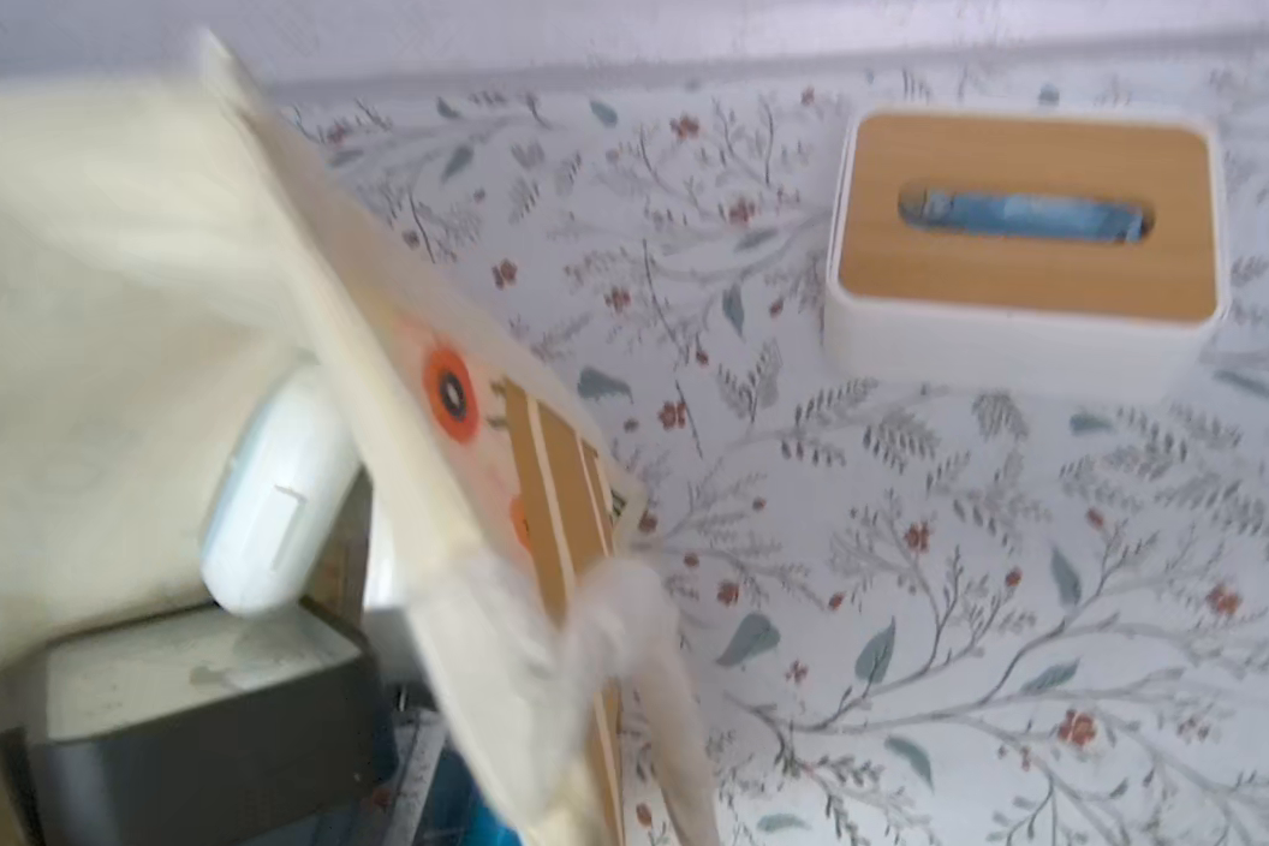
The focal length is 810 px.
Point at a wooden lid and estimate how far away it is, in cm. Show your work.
Location: (1151, 280)
Endpoints: (850, 196), (1213, 227)
Size in pixels = sqrt((1213 - 850)^2 + (227 - 196)^2) = 364 px
Real size: about 16.9 cm
Depth = focal length * real size / size in pixels = 810 * 16.9 / 364 = 37.6 cm
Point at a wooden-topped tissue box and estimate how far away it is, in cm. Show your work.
Location: (1024, 260)
Endpoints: (832, 241), (1224, 263)
Size in pixels = sqrt((1224 - 832)^2 + (263 - 241)^2) = 393 px
Real size: about 17.8 cm
Depth = focal length * real size / size in pixels = 810 * 17.8 / 393 = 36.7 cm
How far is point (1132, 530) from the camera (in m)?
0.390
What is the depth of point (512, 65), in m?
0.567
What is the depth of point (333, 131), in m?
0.553
